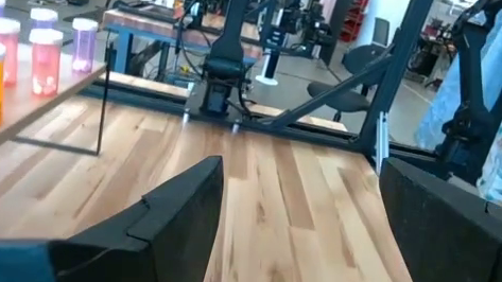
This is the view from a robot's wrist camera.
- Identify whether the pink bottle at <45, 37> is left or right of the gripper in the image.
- left
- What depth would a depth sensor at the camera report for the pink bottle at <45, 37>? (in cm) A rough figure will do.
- around 33 centimeters
